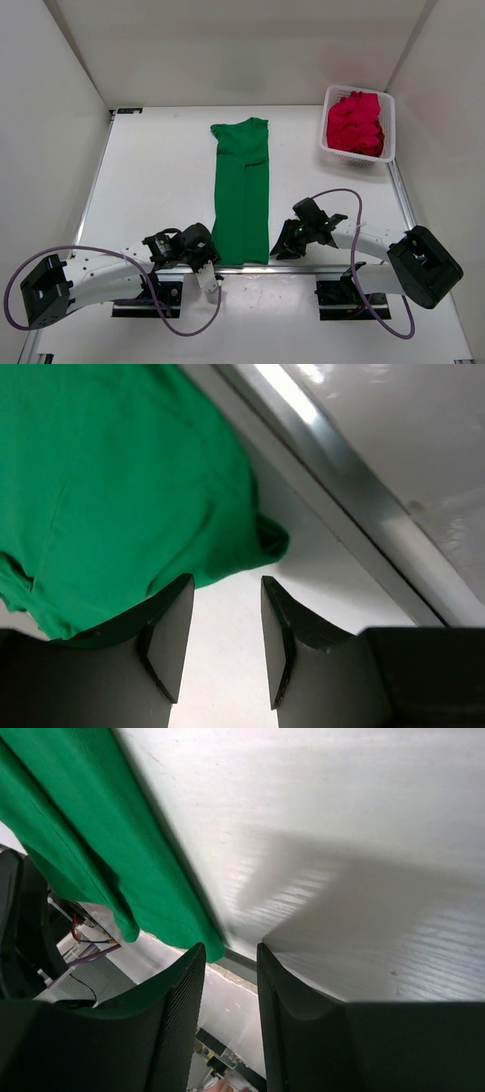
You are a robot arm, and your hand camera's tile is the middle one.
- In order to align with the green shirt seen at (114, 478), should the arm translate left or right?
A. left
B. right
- A.
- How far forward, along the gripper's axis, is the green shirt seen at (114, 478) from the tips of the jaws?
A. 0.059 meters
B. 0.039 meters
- A.
